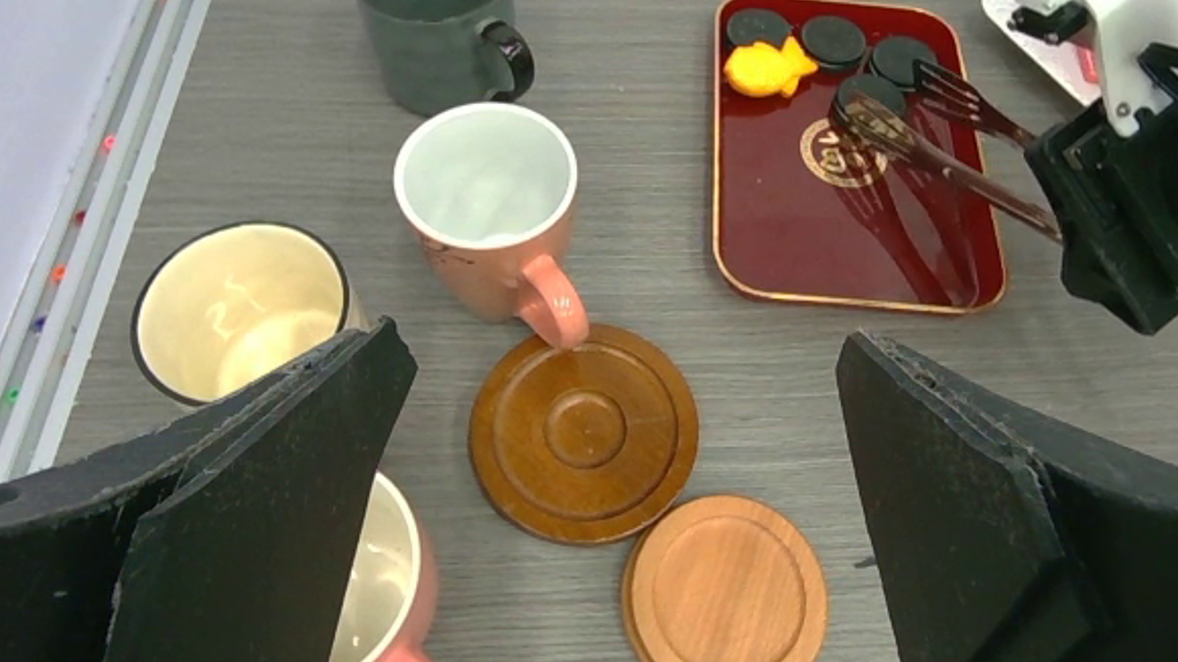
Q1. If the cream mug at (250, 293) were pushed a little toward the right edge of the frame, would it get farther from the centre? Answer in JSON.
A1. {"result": "no"}

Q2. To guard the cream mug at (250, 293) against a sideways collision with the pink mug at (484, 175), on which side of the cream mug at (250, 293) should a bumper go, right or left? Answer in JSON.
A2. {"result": "right"}

